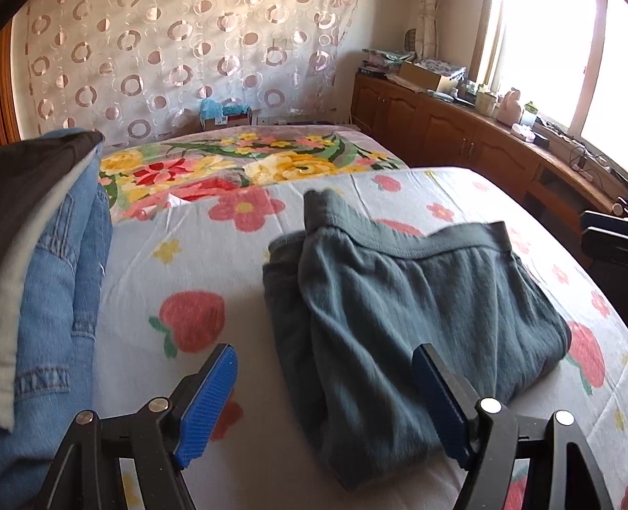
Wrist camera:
<question>Determine whether the spot at (x=193, y=385) or the spot at (x=317, y=268) is closer to the camera.</question>
<answer>the spot at (x=193, y=385)</answer>
<question>Determine whether the spot at (x=259, y=199) or the spot at (x=283, y=459) is closer to the camera.</question>
<answer>the spot at (x=283, y=459)</answer>
<question>Determine whether the spot at (x=249, y=259) or the spot at (x=425, y=58) is closer to the camera.</question>
<answer>the spot at (x=249, y=259)</answer>
<question>Check whether the distance from the camera to the spot at (x=524, y=146) is below 500 mm. Write 1 for yes and 0 for no.</question>
<answer>0</answer>
